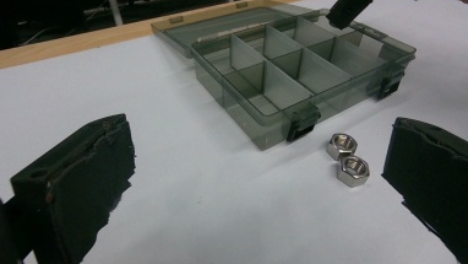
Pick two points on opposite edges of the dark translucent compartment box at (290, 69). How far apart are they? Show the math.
Actual span ≈ 21.2 cm
Opposite edges: (206, 87), (406, 45)
Span in the image = √((406 − 206)² + (87 − 45)²) = 204 px
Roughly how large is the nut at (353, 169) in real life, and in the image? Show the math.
Actual span ≈ 2.3 cm
Opposite edges: (345, 183), (361, 159)
Span in the image = √((361 − 345)² + (183 − 159)²) = 29 px
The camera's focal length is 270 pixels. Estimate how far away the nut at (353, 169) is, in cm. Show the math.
Distance = focal length × actual span ÷ span in the image = 270 × 2.3 ÷ 29 = 21.4 cm
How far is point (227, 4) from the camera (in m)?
0.507
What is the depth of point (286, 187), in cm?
20.1
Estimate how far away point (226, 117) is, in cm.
25.6
